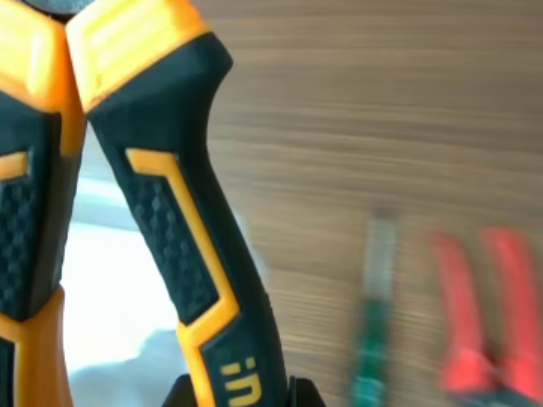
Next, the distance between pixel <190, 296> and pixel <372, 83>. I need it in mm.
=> ~307 millimetres
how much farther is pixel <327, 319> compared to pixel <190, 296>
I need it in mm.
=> ~240 millimetres
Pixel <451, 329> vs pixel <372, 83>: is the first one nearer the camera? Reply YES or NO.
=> YES
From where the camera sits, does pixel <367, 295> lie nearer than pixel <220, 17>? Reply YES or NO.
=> YES
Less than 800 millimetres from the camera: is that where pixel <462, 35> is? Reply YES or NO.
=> YES
